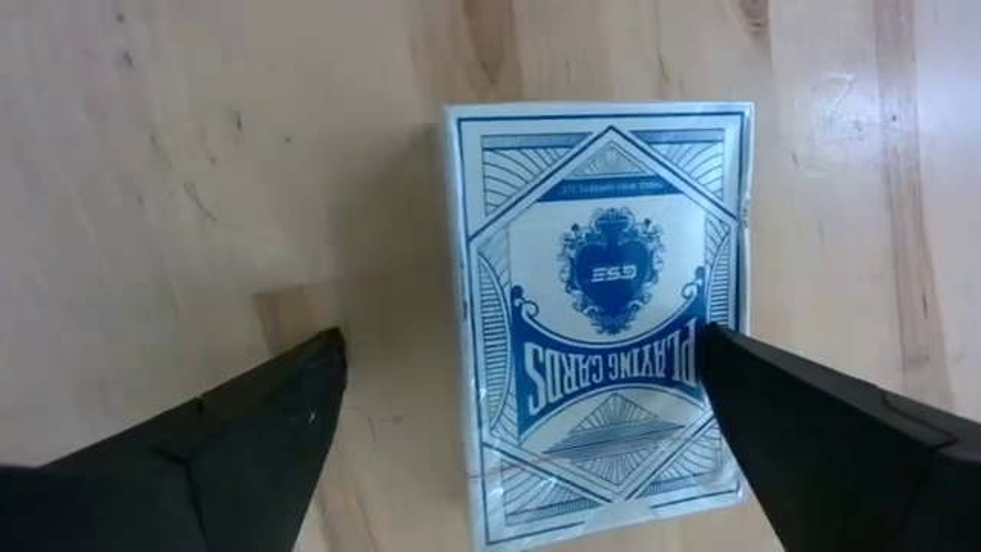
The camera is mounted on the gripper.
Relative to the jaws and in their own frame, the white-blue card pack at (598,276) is 0 inches right, 1 inch up and 1 inch back.
